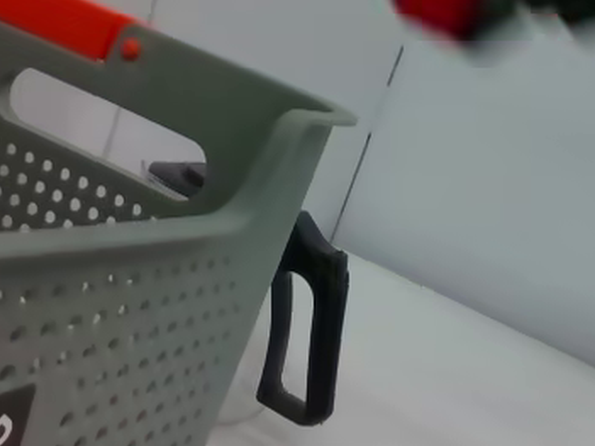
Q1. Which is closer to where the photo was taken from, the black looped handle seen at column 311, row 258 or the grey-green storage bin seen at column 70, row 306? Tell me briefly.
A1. The grey-green storage bin is closer.

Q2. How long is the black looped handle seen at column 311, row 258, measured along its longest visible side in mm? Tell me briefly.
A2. That's around 99 millimetres.

